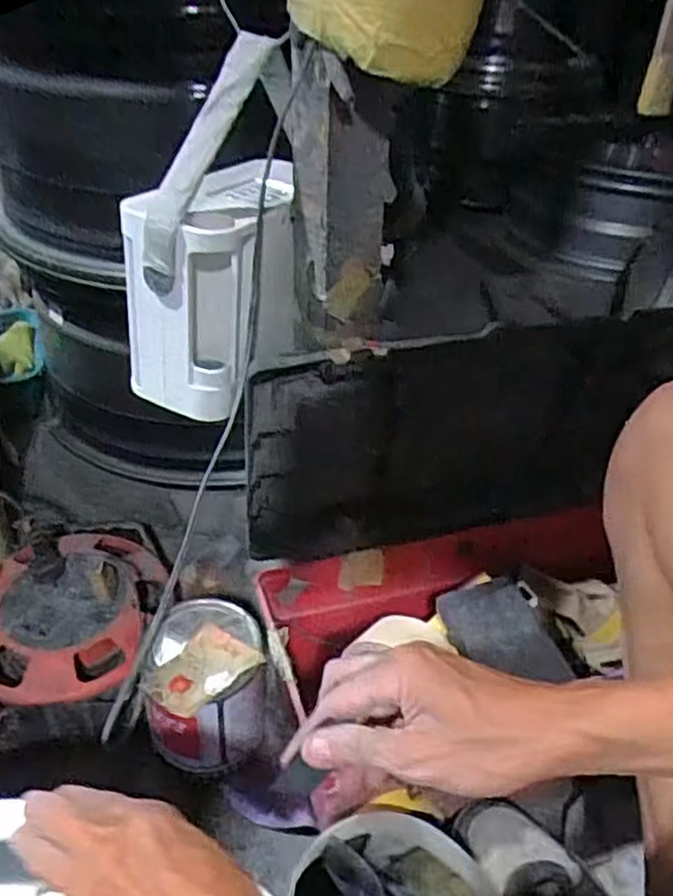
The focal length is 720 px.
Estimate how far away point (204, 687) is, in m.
0.58
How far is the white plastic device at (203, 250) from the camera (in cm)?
56.6
